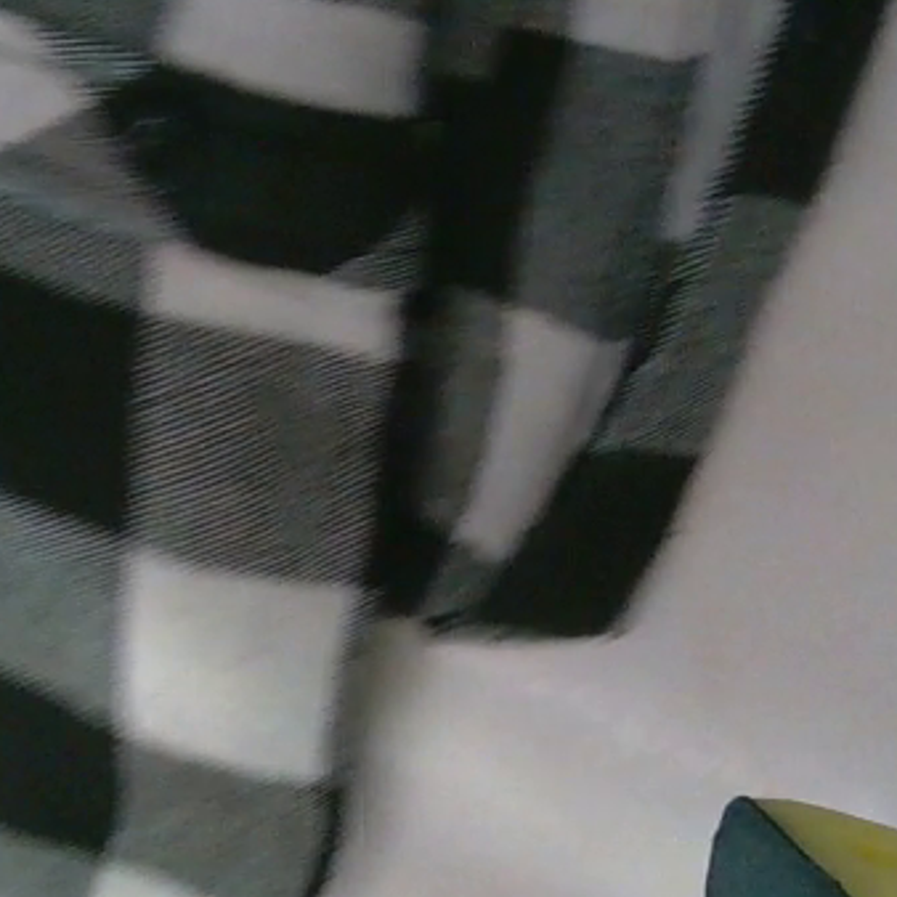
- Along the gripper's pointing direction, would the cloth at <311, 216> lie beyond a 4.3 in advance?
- no
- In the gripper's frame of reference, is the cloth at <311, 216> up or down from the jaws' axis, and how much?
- 1.6 in up
